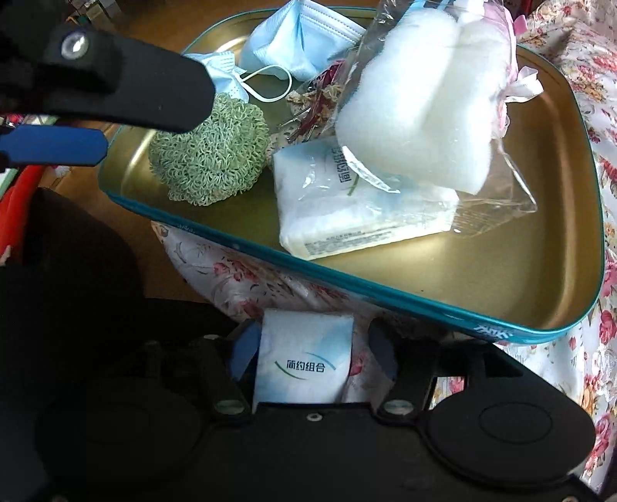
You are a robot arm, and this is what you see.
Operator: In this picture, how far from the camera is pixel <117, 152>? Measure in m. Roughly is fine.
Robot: About 0.16 m.
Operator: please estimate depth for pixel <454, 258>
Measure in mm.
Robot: Roughly 111 mm.
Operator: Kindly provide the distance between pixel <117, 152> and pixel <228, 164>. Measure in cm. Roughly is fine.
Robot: ~13 cm
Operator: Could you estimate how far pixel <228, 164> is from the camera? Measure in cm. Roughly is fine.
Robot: 10 cm.
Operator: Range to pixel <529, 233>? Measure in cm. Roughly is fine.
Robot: Roughly 11 cm from the viewpoint.
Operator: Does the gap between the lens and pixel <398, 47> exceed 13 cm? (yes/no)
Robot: No.
